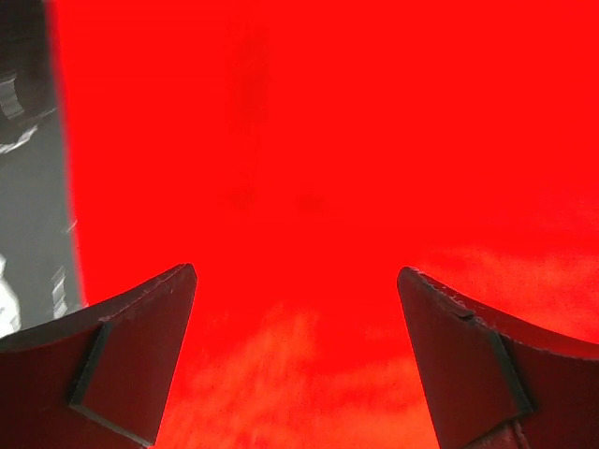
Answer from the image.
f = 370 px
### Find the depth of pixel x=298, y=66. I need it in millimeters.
147 mm

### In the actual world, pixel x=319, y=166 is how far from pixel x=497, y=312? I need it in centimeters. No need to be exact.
9 cm

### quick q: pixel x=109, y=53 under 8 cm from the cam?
no

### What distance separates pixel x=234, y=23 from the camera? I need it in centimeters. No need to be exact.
14 cm

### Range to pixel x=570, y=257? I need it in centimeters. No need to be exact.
18 cm

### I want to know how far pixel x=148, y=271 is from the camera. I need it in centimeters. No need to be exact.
18 cm

